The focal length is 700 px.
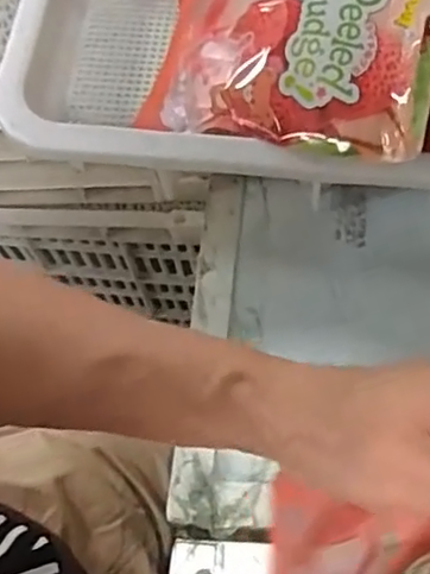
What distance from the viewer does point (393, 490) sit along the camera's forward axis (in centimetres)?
22.5

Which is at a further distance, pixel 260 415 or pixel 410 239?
pixel 410 239

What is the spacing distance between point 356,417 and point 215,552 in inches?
8.19

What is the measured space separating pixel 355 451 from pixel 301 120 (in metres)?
0.252

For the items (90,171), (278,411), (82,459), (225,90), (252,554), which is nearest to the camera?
(278,411)

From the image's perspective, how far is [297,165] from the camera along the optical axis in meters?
0.430

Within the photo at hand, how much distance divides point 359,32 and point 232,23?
95mm

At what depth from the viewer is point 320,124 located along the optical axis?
421 millimetres

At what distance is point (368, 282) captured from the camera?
476mm

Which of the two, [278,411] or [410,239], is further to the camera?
[410,239]

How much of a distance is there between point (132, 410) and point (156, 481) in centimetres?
28.4

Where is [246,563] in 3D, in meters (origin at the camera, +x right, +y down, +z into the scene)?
(0.019, 0.157, 0.404)

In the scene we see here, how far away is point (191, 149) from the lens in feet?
1.451

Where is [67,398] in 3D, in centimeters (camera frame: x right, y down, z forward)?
(-6.1, 4.6, 30.3)

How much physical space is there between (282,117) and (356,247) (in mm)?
108

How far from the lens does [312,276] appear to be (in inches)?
19.01

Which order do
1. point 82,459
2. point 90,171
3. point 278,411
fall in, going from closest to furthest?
point 278,411, point 82,459, point 90,171

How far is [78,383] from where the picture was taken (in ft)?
0.974

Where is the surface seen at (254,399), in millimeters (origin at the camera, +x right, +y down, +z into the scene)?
(15, 42, 263)

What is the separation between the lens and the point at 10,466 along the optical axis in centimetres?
53.9

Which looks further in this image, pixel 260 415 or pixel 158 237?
pixel 158 237

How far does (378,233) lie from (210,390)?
0.254 metres

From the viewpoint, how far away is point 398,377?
239 millimetres
